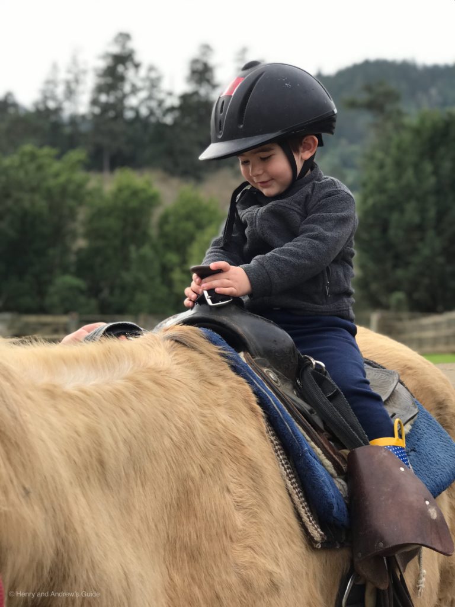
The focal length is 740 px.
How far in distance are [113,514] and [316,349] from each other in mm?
1182

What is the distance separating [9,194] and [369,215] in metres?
29.2

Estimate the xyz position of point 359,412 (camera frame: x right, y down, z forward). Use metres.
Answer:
(0.47, 0.39, 2.66)

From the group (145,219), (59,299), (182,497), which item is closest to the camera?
(182,497)

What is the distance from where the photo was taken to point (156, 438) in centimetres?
197

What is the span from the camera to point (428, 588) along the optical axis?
115 inches

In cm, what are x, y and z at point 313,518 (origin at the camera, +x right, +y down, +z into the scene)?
(26, 66, 229)

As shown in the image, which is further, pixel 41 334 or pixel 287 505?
pixel 41 334

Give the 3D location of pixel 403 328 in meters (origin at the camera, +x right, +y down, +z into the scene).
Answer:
(6.02, 0.86, 25.38)

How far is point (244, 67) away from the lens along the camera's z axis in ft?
9.98

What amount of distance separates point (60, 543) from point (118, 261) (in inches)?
2247

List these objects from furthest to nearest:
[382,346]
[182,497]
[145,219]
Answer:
[145,219] → [382,346] → [182,497]

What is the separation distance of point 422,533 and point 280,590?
1.93ft

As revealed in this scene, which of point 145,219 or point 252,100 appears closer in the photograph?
point 252,100

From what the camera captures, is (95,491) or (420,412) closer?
(95,491)

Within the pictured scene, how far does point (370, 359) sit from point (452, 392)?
45 cm

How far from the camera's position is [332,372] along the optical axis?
2670mm

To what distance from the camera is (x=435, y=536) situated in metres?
2.46

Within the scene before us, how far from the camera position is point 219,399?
226 centimetres

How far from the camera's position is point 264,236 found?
2.89 meters

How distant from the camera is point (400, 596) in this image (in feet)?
8.14

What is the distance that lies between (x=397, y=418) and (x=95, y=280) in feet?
183

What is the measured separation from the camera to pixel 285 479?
2285 mm
